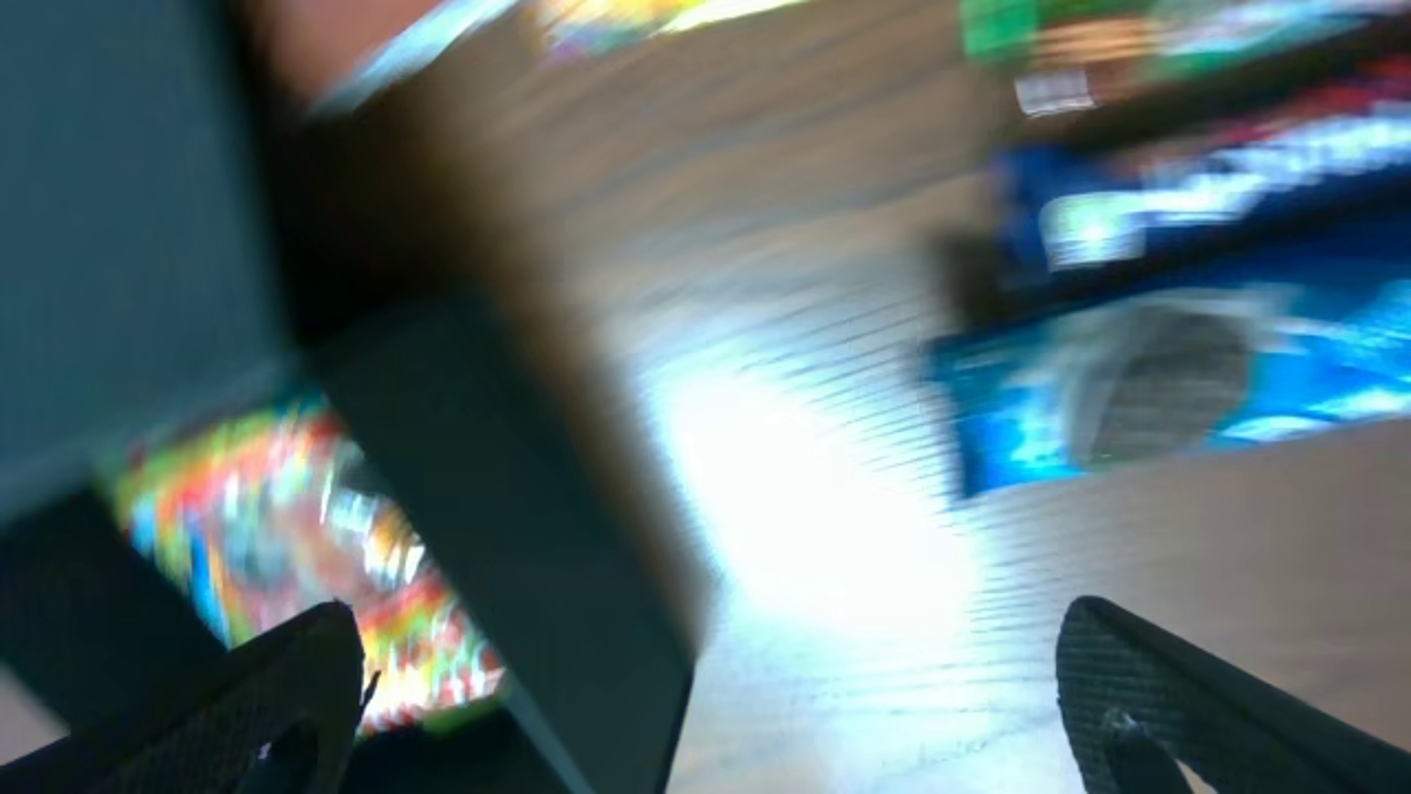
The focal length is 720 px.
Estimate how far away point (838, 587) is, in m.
0.256
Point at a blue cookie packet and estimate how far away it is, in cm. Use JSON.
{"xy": [1246, 353], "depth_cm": 15.6}
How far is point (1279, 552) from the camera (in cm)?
21.6
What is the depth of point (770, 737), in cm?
29.9
